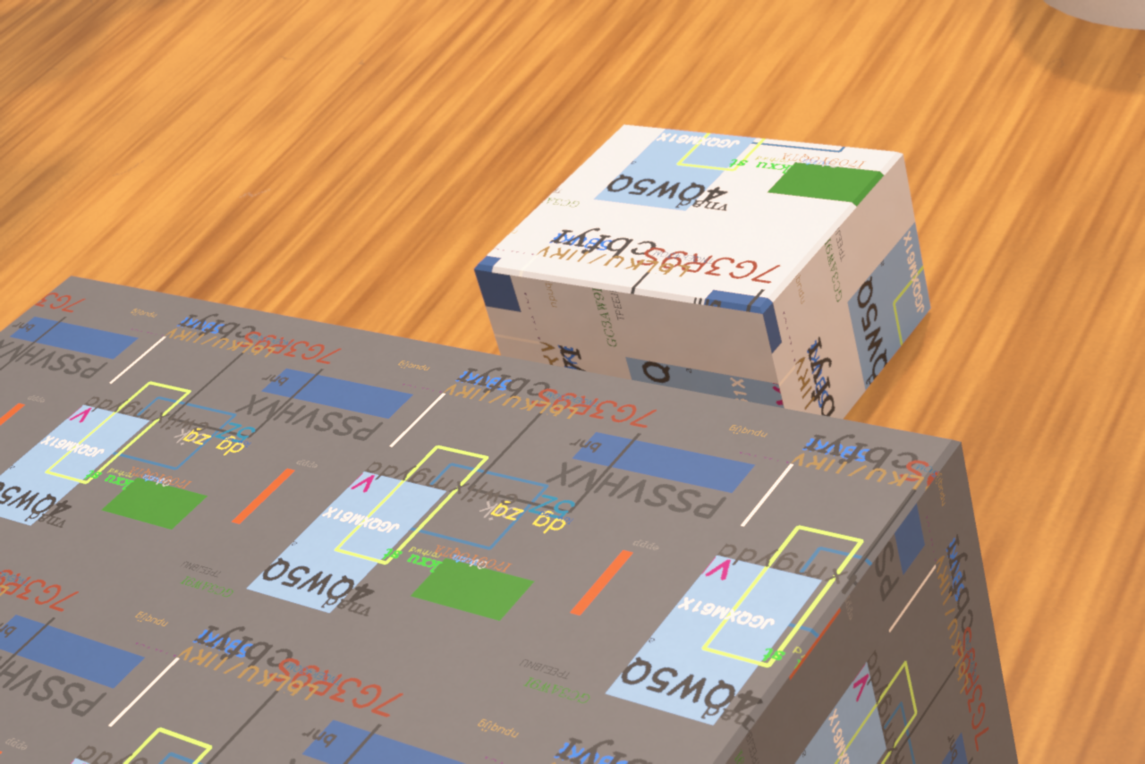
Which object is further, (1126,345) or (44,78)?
(44,78)

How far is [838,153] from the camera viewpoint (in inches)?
15.38

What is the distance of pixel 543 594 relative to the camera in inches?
10.39

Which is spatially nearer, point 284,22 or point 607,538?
point 607,538

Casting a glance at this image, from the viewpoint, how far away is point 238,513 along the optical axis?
0.294 meters

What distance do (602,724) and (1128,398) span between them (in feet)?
0.530

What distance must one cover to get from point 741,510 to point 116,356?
0.119 m

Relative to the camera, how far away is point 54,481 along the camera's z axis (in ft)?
1.027

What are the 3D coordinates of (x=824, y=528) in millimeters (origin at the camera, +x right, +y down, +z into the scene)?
(31, 18, 261)

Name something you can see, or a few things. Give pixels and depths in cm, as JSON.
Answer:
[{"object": "box", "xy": [716, 268], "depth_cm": 36.8}]

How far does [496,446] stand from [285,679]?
48mm

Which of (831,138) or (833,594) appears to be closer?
(833,594)

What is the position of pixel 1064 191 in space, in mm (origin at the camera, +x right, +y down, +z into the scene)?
(99, -38, 429)

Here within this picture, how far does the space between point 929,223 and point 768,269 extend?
0.079m

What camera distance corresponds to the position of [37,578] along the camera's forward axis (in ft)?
0.963

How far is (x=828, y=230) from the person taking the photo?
1.213 ft

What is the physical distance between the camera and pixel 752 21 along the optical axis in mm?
528

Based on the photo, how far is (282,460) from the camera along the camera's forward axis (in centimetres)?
30.3
